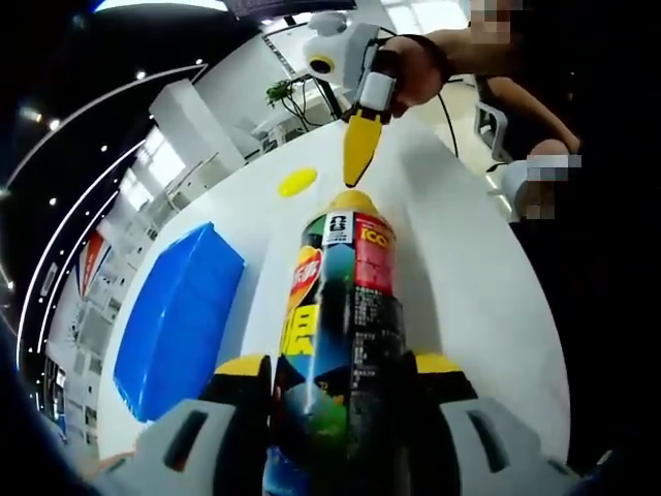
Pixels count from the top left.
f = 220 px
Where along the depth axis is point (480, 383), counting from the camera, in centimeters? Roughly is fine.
About 9 cm.

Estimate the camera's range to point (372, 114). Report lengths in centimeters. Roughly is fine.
About 15 cm from the camera.

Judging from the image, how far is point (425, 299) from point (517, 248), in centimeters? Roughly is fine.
Straight line: 9 cm.

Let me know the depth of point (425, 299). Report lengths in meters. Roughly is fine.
About 0.15 m from the camera.

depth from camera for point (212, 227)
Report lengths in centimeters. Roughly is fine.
22 cm from the camera.

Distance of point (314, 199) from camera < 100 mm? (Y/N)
N

